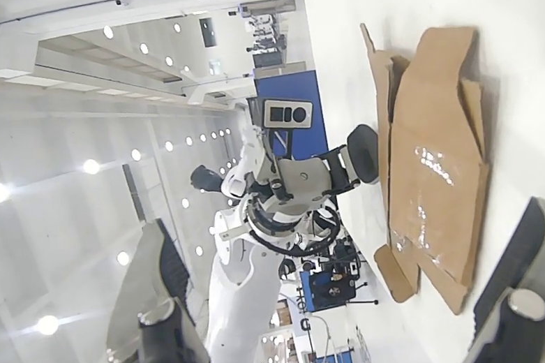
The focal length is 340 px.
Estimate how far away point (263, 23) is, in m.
5.63
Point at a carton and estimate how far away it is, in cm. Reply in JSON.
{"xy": [432, 144], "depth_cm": 19.6}
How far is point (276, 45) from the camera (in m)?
5.76
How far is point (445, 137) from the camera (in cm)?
18.3
